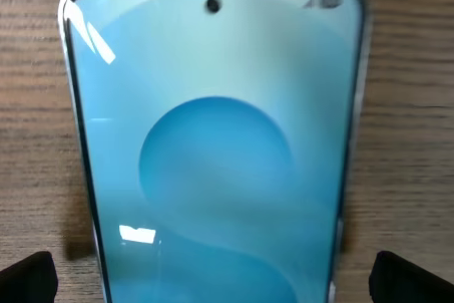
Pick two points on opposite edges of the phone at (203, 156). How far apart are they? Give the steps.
True size ≈ 7.5 cm
Edges: (82, 156), (349, 156)
Size in pixels = 349 − 82 = 267 px
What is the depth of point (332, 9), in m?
0.08
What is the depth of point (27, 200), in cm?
9.8
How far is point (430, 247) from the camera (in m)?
0.10
